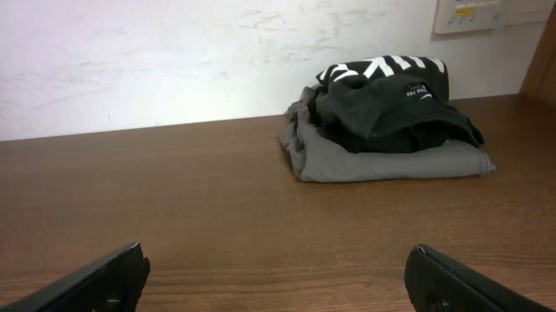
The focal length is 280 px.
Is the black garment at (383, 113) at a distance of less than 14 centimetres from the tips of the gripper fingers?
no
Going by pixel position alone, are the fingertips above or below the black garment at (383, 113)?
below
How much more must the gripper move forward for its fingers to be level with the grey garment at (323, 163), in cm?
27.5 centimetres
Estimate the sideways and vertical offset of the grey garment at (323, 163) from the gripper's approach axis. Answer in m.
0.064 metres right / 0.099 metres down
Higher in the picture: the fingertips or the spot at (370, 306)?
the fingertips
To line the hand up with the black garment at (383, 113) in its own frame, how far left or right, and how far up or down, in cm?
14.7 centimetres right / 3.8 centimetres down
